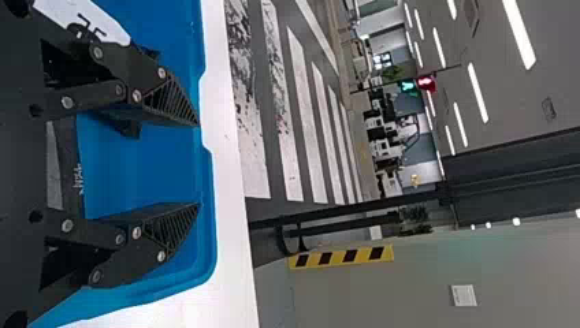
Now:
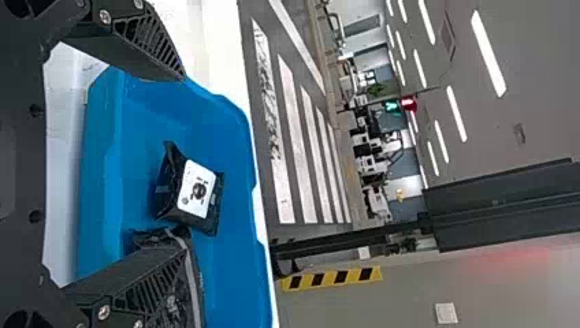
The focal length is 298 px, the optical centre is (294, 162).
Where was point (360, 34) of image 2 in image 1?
[376, 14]
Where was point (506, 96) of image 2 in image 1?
[536, 68]
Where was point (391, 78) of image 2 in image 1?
[408, 60]
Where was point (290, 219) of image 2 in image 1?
[298, 196]
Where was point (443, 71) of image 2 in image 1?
[464, 47]
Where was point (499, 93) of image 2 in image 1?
[528, 66]
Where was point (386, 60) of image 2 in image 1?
[403, 42]
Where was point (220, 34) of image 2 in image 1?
out of view
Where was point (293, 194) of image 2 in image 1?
[302, 172]
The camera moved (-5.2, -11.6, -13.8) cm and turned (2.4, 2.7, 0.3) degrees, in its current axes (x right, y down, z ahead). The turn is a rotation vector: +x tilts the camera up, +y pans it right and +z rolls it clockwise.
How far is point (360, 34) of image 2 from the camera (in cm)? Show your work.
Match in image 1: (376, 14)
Lens distortion: small
Without the rotation = (376, 14) rotated by (-2.4, -2.7, -0.3) degrees = (359, 30)
Disparity in y = 30 − 34 = -4 px, too small to triangulate
Estimated depth ≈ 819.5 cm
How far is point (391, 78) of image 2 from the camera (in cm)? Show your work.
Match in image 1: (408, 60)
Lens distortion: small
Without the rotation = (408, 60) rotated by (-2.4, -2.7, -0.3) degrees = (390, 75)
Disparity in y = 75 − 78 = -3 px, too small to triangulate
Estimated depth ≈ 808.7 cm
